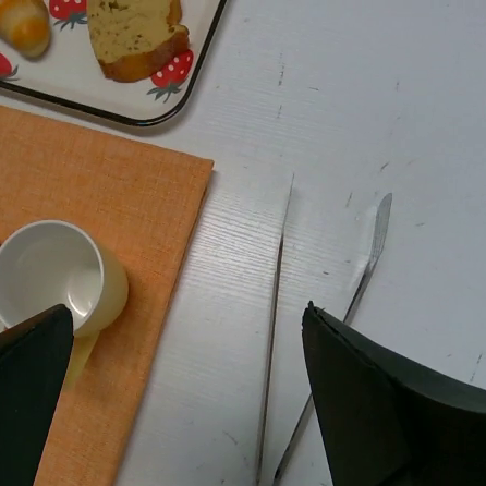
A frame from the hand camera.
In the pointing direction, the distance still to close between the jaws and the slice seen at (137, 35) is 0.331 meters.
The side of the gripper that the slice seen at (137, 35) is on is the left.
